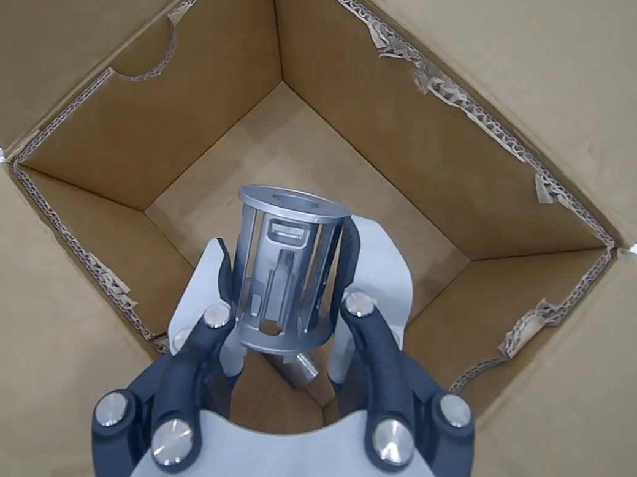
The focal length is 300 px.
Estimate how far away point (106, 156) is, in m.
0.235
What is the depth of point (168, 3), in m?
0.190
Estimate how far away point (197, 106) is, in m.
0.272
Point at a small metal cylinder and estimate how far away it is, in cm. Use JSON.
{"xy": [288, 239], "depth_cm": 10.2}
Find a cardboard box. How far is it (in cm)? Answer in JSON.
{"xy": [146, 64], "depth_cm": 20.5}
